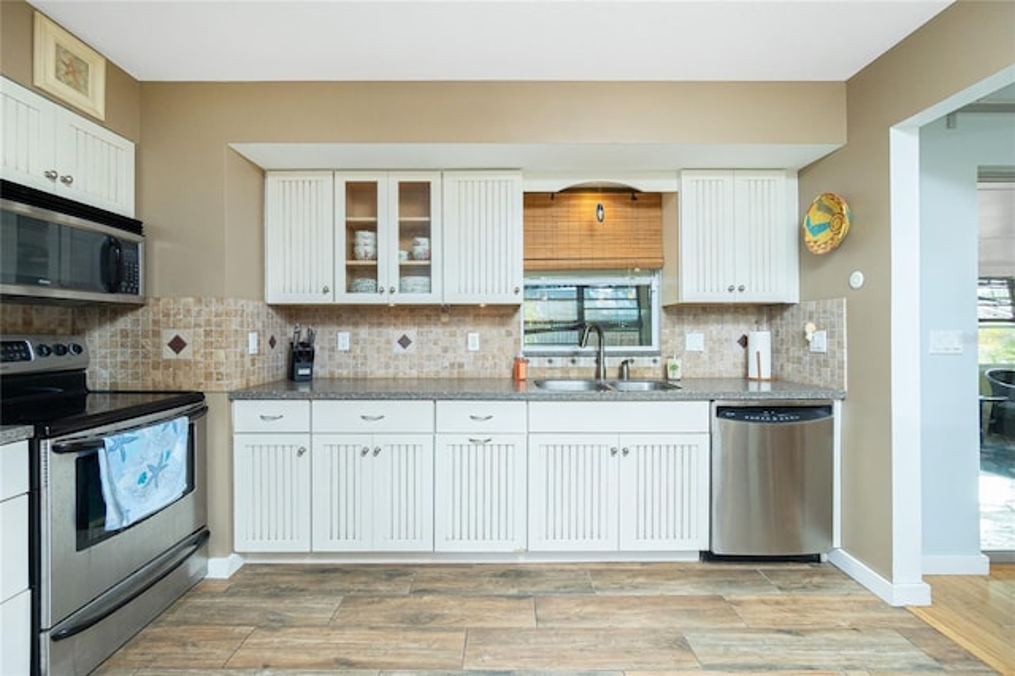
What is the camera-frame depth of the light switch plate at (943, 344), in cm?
257.0
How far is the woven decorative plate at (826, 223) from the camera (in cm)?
263.3
